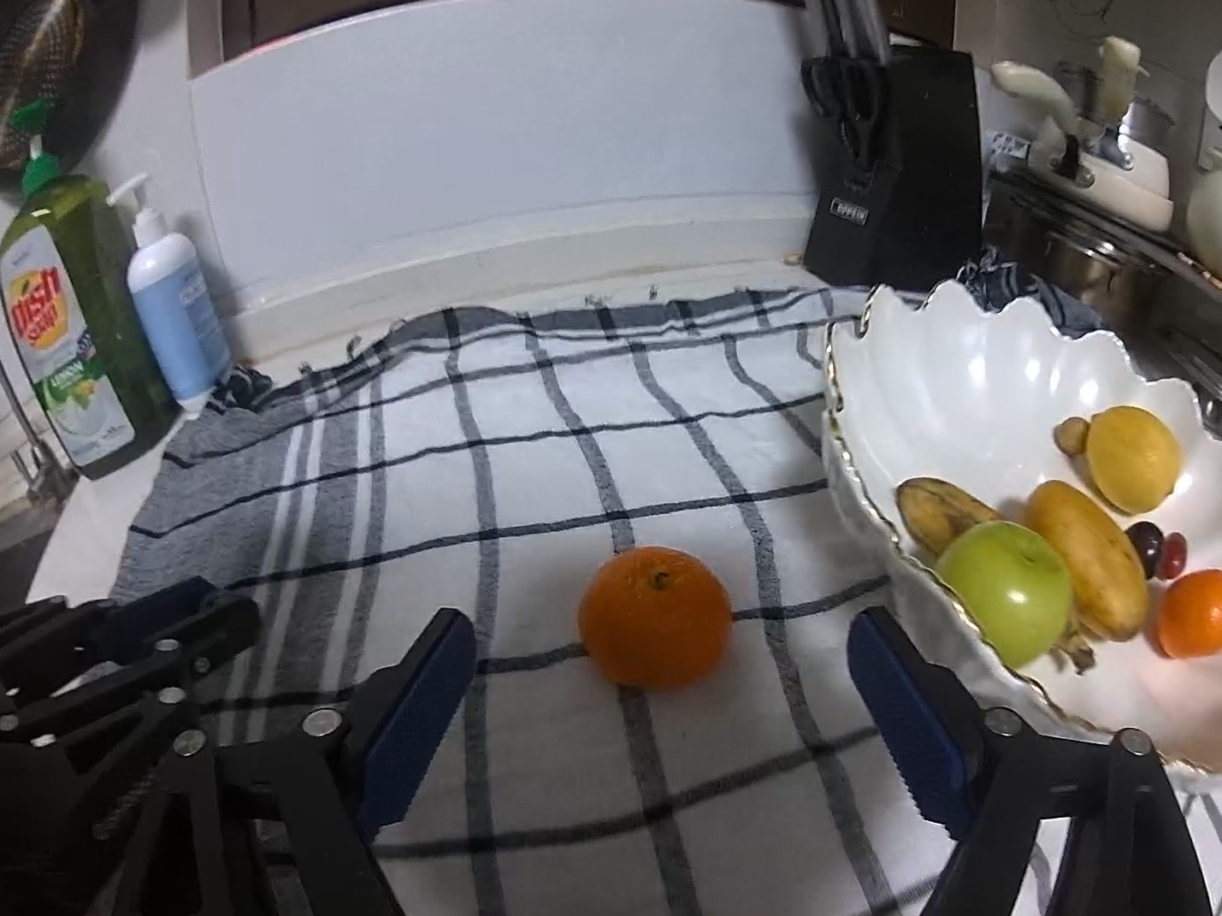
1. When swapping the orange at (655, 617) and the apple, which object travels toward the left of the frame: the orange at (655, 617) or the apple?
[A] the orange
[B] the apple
B
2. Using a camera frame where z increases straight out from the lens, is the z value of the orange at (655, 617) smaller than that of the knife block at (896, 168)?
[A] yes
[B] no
A
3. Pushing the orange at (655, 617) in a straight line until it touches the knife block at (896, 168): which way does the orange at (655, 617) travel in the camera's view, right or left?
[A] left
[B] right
B
